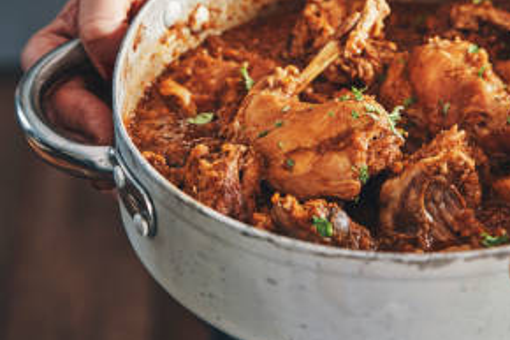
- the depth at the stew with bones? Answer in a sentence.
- The depth is 0.775 meters.
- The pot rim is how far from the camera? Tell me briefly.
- Somewhere near 0.625 meters.
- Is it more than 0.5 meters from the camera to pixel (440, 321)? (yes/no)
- yes
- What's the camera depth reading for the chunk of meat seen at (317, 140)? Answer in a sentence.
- It's 0.725 meters away.
